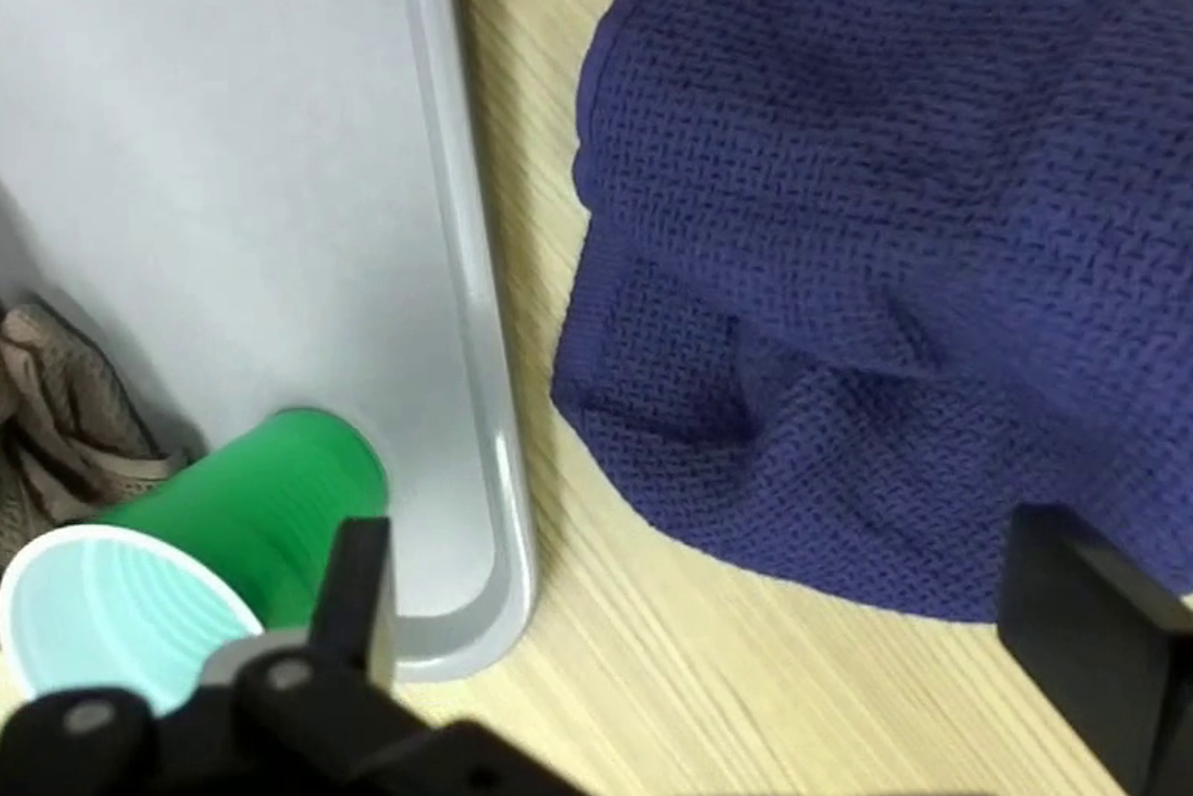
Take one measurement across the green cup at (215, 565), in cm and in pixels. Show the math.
Real size ≈ 13.5 cm
Endpoints: (15, 670), (385, 478)
Size in pixels = √((385 - 15)² + (670 - 478)²) = 417 px
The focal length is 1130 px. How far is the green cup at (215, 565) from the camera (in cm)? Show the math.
Distance from the camera = focal length × real size / size in pixels = 1130 × 13.5 / 417 = 36.6 cm
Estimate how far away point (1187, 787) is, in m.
0.086
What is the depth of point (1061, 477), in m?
0.281
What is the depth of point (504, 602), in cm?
40.6
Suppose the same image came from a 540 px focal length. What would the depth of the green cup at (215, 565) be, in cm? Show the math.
Distance from the camera = focal length × real size / size in pixels = 540 × 13.5 / 417 = 17.5 cm
